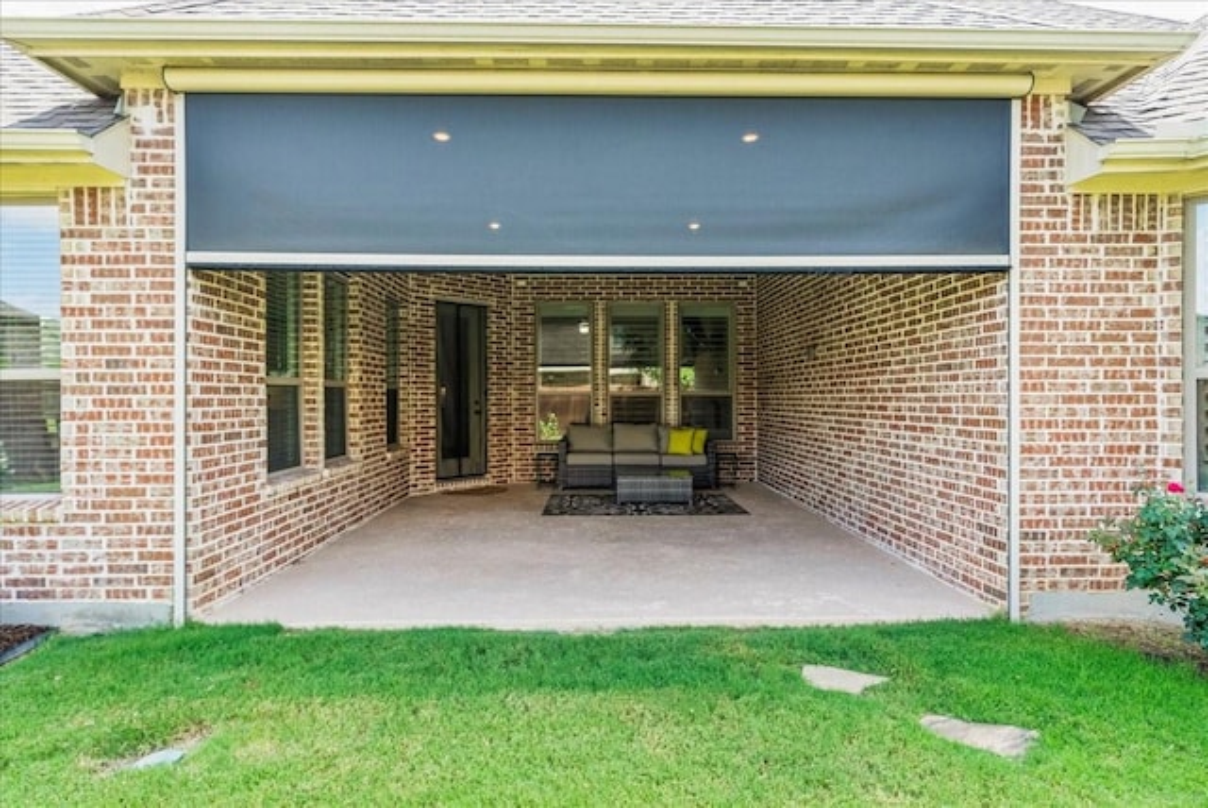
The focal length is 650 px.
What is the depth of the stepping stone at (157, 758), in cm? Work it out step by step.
Endpoints: (130, 764), (185, 753)
Real span ≈ 21.9 cm
Span in the image = √((185 - 130)² + (764 - 753)²) = 56 px
Depth = focal length · real span / span in the image = 650 · 21.9 / 56 = 254.2 cm
